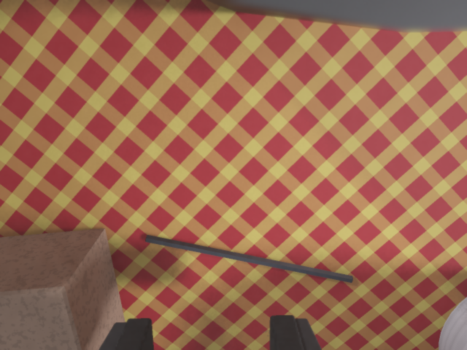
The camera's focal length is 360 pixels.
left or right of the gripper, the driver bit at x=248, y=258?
right
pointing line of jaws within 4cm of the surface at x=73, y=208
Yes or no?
no
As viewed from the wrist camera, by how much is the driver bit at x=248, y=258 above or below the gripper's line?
up by 0.6cm
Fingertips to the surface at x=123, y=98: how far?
approx. 8.3cm
